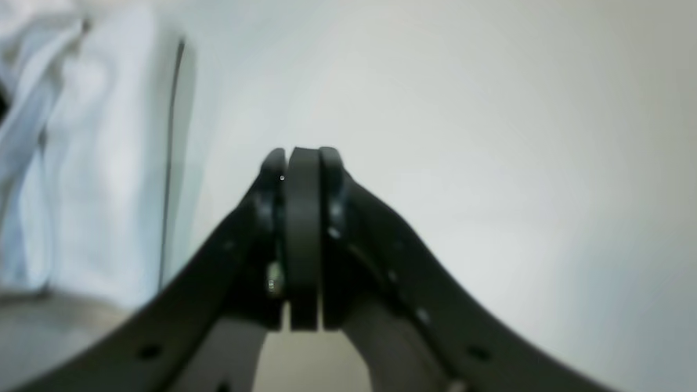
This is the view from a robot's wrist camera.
Which one is more distant from the lens: the surface at (350, 193) or the surface at (366, 132)? Answer: The surface at (366, 132).
farther from camera: the surface at (603, 296) than the surface at (418, 1)? Answer: Nope.
How much distance lies between the surface at (418, 1) and the surface at (366, 132), point to point, in inches? Answer: 2.9 in.
